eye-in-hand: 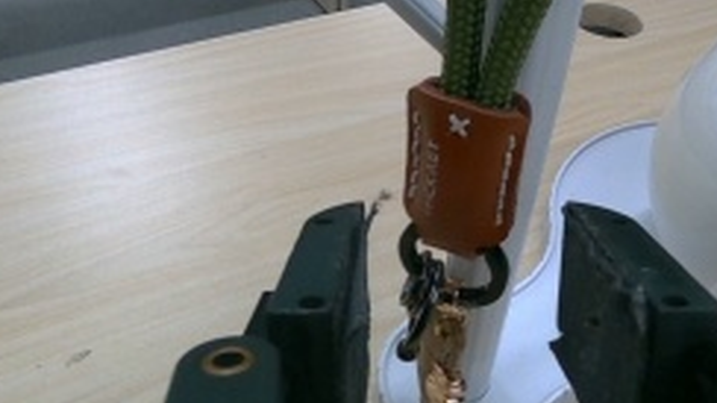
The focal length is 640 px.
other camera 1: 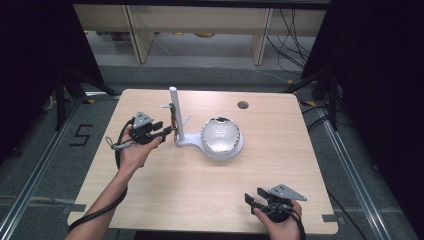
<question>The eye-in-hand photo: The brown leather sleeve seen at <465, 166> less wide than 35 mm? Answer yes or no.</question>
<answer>Yes</answer>
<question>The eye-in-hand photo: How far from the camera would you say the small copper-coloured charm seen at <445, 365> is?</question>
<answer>Around 169 mm</answer>
